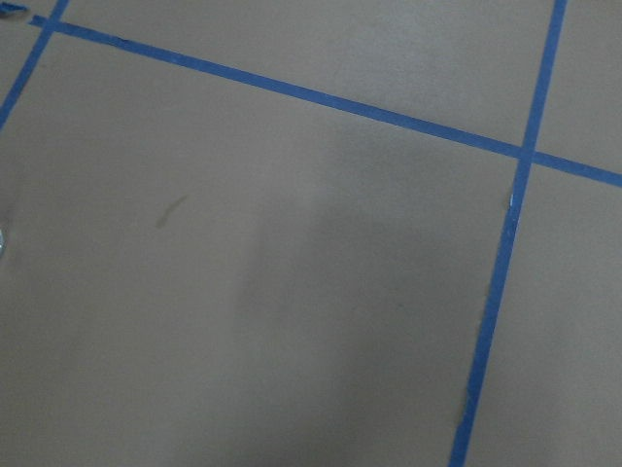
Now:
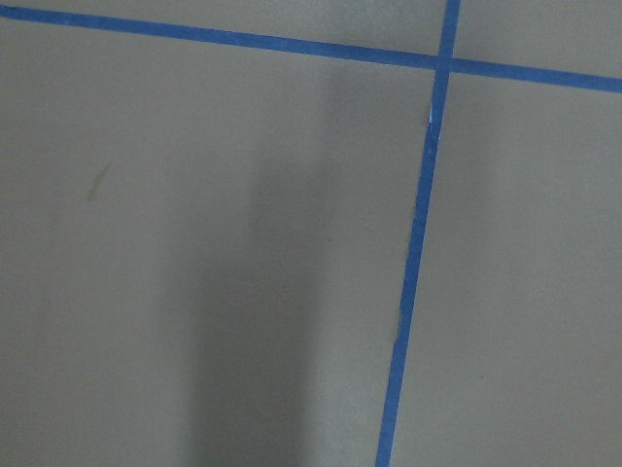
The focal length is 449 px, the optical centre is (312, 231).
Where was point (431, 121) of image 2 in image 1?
[511, 205]
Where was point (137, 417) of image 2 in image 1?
out of view
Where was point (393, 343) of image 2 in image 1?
[455, 428]
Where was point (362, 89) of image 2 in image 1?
[448, 166]
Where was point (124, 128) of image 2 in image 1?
[211, 165]
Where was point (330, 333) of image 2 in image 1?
[390, 406]
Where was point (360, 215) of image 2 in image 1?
[433, 285]
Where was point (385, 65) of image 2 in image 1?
[471, 147]
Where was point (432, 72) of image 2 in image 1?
[516, 161]
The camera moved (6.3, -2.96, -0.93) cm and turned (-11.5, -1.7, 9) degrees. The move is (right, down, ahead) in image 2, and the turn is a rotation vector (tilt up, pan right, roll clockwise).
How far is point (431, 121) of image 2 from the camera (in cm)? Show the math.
In image 1: (511, 205)
Lens distortion: small
Corrected for the turn = (511, 205) rotated by (11.5, 1.7, -9) degrees = (521, 77)
Shift in x = 521 - 431 = 90 px
Pixels from centre = 521 - 312 = 209 px
Depth = (focal length * move right - pixels from centre * move ahead) / shift = (449 * 6.3 - 209 * (-0.93)) / 90 = (2828.7 - (-194.37)) / 90 = 3023.07 / 90 = 33.6 cm
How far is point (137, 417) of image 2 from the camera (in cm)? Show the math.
In image 1: out of view, so can't triangulate
Estimated depth ~ 34.5 cm
